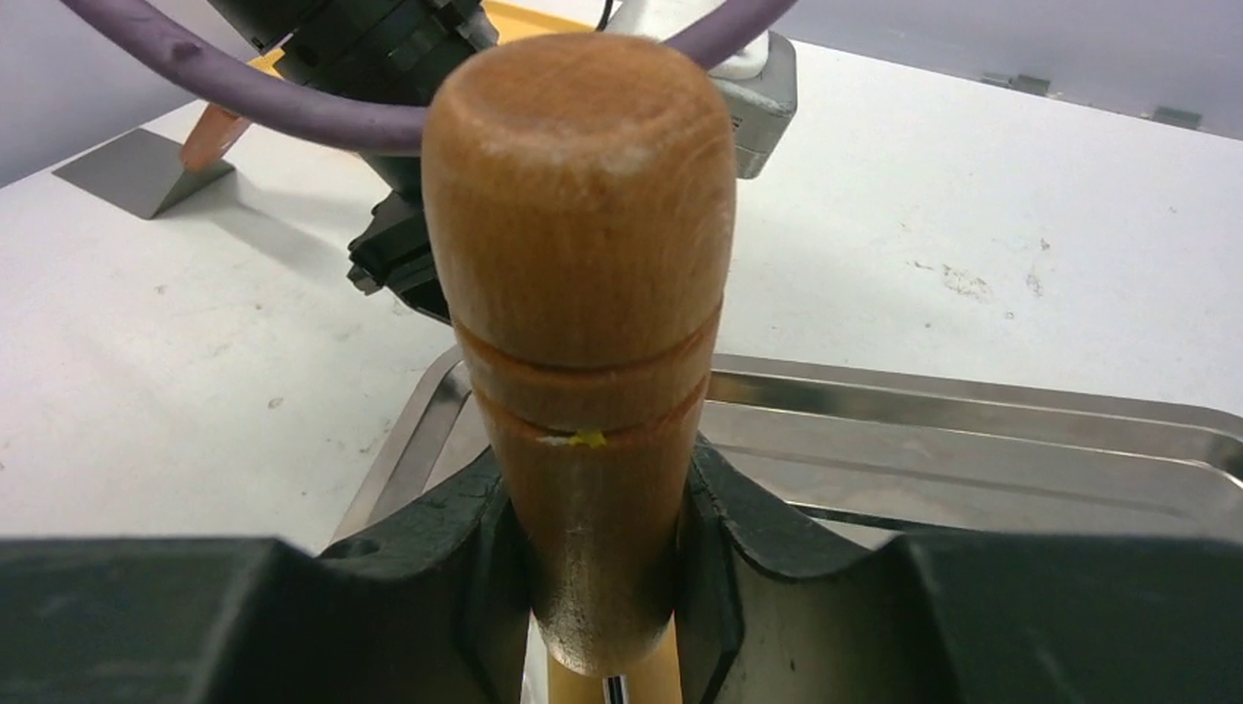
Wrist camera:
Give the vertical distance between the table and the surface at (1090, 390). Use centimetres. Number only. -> 0.0
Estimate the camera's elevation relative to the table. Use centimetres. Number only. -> 22.7
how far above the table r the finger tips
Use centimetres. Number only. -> 10.4
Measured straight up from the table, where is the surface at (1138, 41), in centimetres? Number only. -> 2.5
